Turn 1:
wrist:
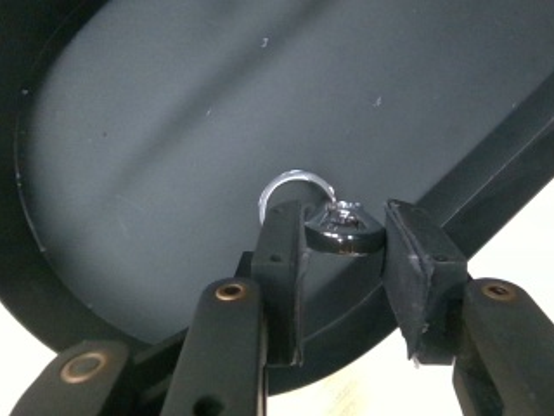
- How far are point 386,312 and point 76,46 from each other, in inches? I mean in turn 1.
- Around 5.8 in, point to point.
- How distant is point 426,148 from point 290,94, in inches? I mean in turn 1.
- It's about 2.3 in.
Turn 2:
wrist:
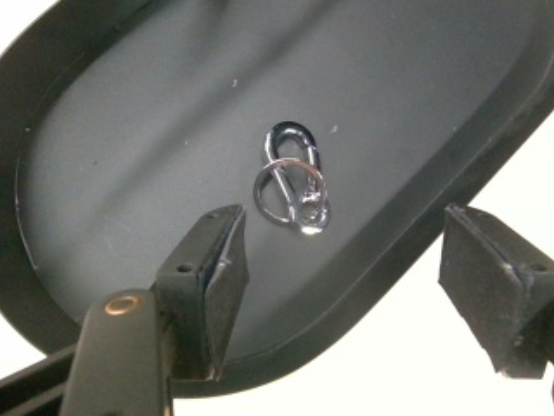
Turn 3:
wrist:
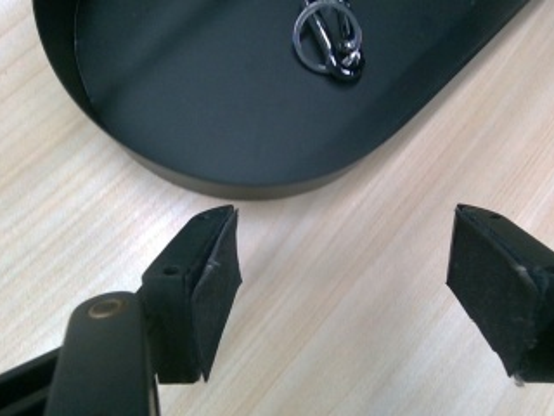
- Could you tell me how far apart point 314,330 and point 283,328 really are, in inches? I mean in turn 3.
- Looks like 0.5 in.
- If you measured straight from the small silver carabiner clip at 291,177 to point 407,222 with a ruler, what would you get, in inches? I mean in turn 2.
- approx 2.3 in
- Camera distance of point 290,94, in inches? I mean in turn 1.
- Depth: 5.6 in.
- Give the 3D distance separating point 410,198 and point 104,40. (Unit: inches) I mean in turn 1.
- 5.1 in or so.
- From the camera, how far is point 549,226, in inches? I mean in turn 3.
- Around 6.7 in.
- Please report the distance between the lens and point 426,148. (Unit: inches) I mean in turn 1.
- The camera is 5.8 in from point 426,148.
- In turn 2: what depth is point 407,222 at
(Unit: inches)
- Estimated at 6.7 in.
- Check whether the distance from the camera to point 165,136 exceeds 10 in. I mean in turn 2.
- No
